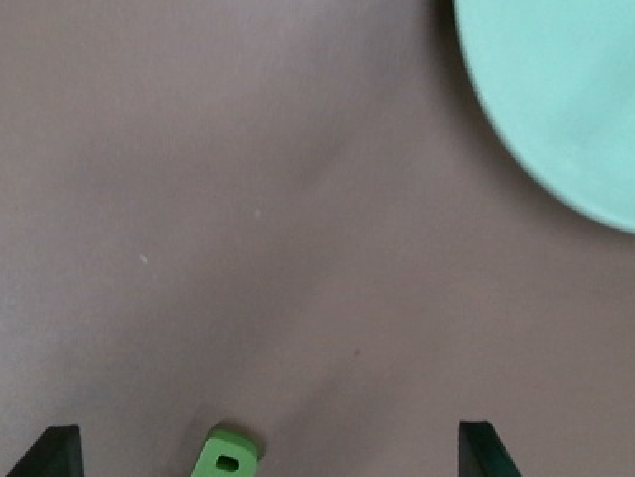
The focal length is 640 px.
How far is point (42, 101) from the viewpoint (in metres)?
0.24

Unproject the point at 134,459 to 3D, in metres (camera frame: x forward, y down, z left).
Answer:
(0.280, 0.096, 0.079)

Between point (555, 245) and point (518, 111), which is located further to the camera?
point (555, 245)

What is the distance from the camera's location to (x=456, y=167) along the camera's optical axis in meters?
0.26

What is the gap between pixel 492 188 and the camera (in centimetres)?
26.0

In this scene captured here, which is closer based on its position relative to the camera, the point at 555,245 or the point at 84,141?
the point at 84,141

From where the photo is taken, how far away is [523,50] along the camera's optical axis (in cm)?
24.3

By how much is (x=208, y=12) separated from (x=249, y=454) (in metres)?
0.18

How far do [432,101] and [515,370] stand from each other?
0.12 m

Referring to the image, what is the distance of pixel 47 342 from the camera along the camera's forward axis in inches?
10.37

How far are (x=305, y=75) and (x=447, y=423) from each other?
0.16 metres

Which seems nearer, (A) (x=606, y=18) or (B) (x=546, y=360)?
(A) (x=606, y=18)

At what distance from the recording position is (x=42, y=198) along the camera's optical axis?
0.813 ft

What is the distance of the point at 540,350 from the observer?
281 mm

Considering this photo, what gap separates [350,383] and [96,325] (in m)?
0.11

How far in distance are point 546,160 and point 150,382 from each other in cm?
18.3

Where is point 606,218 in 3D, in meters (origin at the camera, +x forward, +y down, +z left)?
(0.237, -0.007, -0.107)

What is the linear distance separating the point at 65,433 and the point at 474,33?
182 millimetres

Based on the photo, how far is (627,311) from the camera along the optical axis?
27.9 centimetres

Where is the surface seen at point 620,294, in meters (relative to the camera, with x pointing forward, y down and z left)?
(0.277, 0.024, -0.131)

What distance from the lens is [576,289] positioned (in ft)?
0.90
